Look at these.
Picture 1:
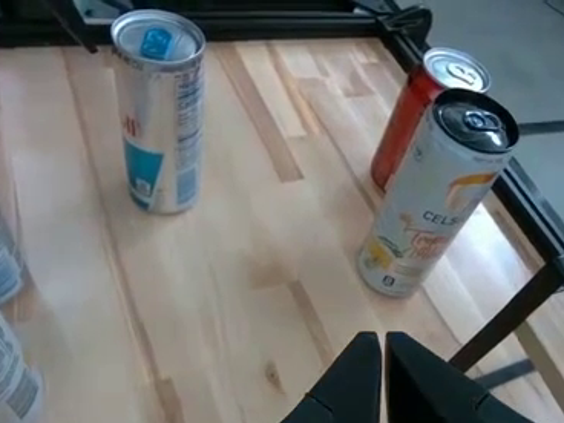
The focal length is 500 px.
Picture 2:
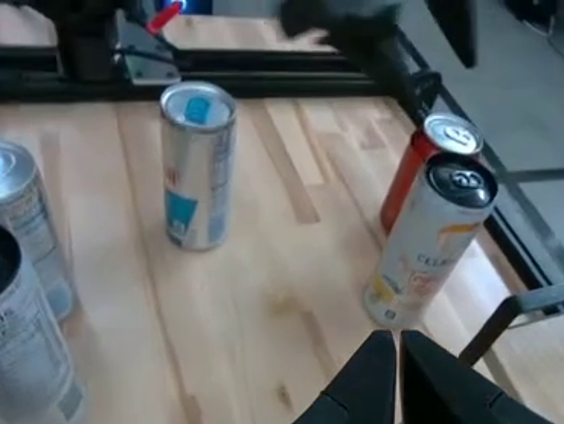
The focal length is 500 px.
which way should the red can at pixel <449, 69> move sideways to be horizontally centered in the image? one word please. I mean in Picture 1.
left
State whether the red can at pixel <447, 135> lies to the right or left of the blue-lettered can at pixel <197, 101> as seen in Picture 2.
right
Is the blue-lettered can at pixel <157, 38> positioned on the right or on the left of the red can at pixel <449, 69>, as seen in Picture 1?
left
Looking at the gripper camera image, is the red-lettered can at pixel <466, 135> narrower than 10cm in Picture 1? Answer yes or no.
yes
